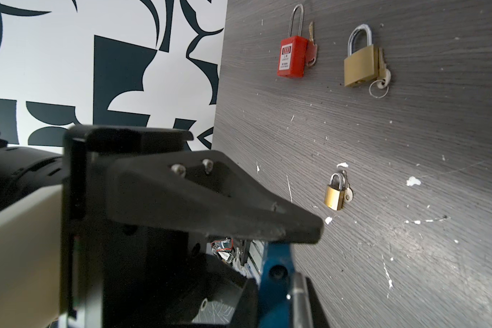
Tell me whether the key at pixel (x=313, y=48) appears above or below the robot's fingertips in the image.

above

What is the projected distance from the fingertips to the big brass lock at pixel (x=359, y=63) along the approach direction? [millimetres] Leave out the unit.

175

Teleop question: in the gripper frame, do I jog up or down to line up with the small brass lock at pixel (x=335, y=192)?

down

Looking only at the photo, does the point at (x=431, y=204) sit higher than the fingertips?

yes

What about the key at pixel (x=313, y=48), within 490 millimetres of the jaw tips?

yes

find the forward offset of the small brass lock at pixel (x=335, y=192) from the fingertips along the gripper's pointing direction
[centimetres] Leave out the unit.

14.2

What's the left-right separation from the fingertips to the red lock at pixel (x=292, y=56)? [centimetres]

2.2 right

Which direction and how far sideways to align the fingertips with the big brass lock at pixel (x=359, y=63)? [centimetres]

7.9 right

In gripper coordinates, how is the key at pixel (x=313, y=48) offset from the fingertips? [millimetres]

48 right / 57 up / 264 forward

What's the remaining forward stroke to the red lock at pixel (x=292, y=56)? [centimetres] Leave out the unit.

26.7

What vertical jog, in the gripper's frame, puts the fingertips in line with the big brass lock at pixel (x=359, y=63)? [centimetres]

5.4 up

